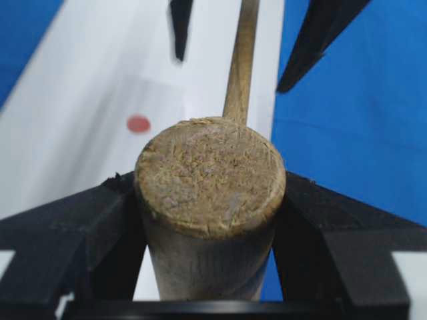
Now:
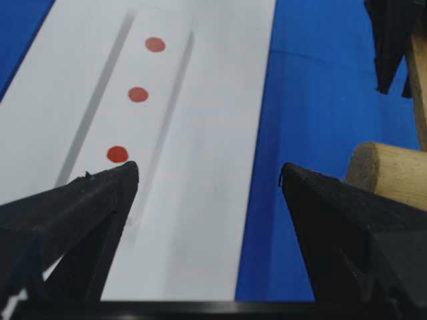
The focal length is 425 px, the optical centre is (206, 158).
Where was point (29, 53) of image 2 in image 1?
out of view
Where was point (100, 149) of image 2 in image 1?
hidden
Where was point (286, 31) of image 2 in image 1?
[288, 102]
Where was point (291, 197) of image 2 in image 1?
on the gripper
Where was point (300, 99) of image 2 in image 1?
hidden
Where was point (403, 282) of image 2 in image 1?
on the gripper
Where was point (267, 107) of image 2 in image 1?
hidden
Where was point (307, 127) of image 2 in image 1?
hidden
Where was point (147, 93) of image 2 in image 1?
hidden
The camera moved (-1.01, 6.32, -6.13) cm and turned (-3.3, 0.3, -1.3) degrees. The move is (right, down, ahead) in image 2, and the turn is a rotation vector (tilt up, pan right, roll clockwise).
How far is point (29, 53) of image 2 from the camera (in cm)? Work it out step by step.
Same point in image 1: out of view, so can't triangulate
Estimated depth ≈ 39.4 cm
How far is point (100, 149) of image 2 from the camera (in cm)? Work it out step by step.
Same point in image 1: hidden, so can't triangulate
Estimated depth ≈ 33.4 cm
